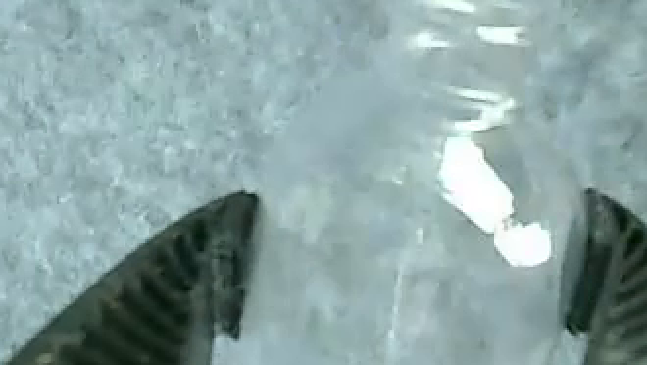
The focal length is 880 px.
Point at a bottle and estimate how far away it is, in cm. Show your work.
Position in the image: (348, 320)
Edges: (260, 225), (567, 287)
Size in the image = √((567 − 260)² + (287 − 225)²) = 313 px
Actual size ≈ 4.6 cm
Distance from the camera = focal length × actual size ÷ size in the image = 880 × 4.6 ÷ 313 = 12.9 cm
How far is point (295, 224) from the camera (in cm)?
13.1
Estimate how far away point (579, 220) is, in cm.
12.6
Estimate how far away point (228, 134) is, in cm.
21.3
